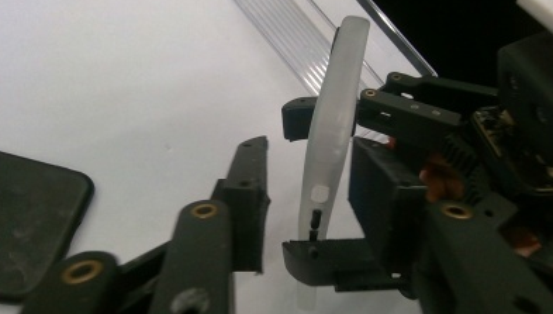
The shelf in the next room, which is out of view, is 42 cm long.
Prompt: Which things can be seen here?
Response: There are black gripper parts, a thin pale object, a flat dark object with a rounded corner, a clear ridged strip and a white surface.

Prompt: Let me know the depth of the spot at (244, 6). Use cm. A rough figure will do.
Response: 36cm.

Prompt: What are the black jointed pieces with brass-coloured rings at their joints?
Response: They are parts of robotic grippers.

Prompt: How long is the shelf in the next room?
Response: The shelf in the next room is 42 cm long.

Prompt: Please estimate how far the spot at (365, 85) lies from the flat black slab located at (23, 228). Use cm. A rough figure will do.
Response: 36cm.

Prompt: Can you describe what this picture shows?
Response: Black robotic gripper fingers surround a thin, pale object held upright above a white surface.

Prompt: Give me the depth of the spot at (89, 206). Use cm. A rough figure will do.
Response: 20cm.

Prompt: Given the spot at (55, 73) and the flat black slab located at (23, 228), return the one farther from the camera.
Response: The spot at (55, 73).

